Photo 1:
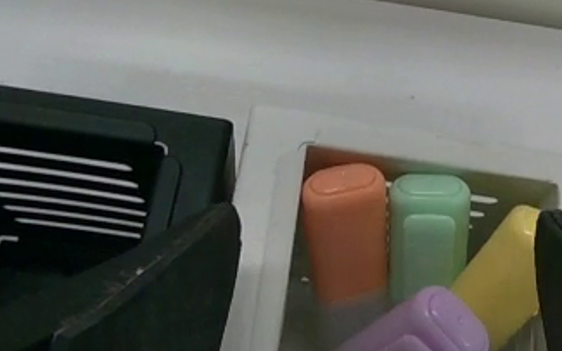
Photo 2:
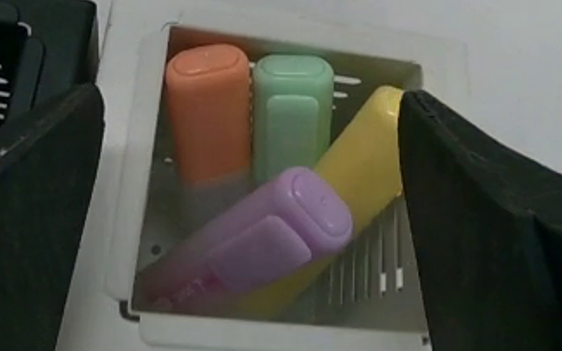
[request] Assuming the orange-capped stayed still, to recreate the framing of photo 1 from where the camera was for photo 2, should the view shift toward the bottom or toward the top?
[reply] Toward the top
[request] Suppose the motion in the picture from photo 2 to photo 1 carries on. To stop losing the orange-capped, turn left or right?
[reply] Right
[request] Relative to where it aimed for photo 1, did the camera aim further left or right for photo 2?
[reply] Right
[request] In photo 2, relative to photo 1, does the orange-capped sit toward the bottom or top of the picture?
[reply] Top
